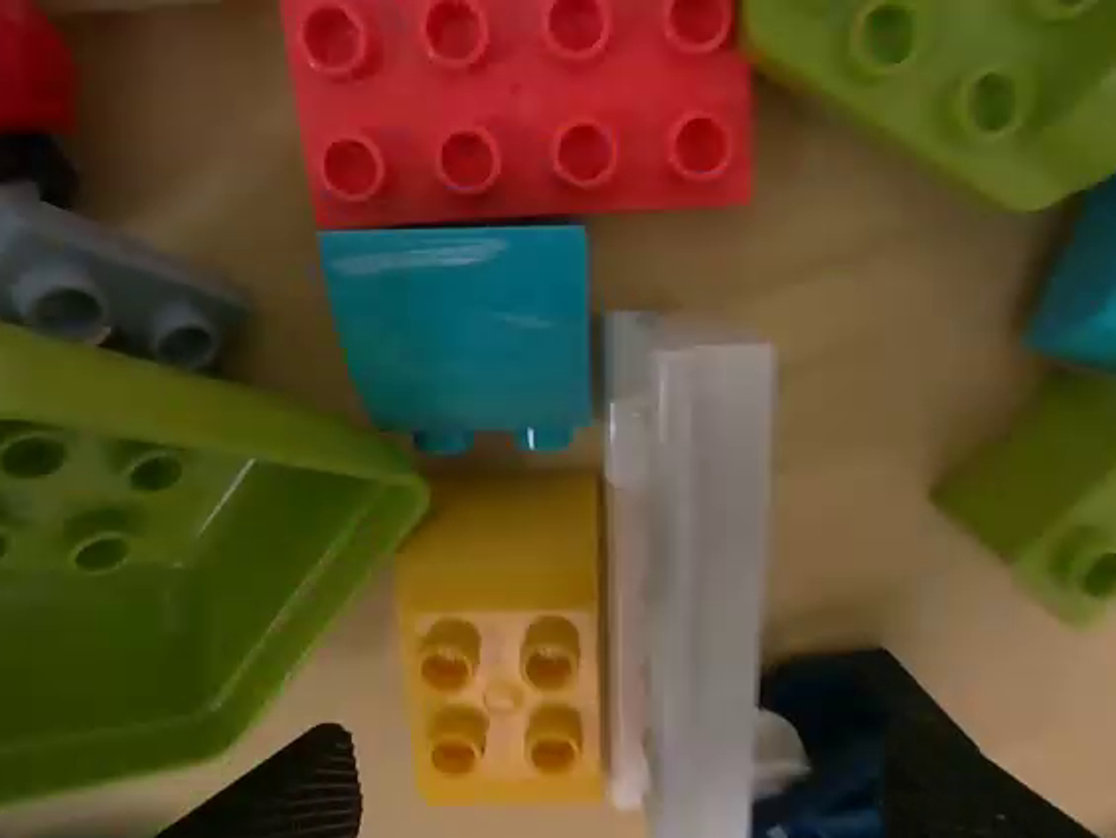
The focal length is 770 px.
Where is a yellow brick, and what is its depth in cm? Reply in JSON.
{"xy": [502, 643], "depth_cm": 12.0}
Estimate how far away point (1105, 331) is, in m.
0.11
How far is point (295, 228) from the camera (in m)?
0.12
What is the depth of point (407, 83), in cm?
10.4
